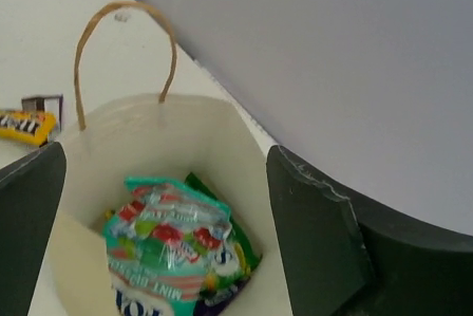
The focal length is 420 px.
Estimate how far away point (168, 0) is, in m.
0.763
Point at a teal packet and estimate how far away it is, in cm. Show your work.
Location: (165, 237)
Edge pixels: (104, 230), (206, 274)
Apparent size = √((206 - 104)² + (274 - 230)²) = 111 px
True size ≈ 11.5 cm
Depth = focal length · true size / apparent size = 420 · 11.5 / 111 = 43.5 cm
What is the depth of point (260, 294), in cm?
40.3
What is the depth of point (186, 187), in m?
0.431
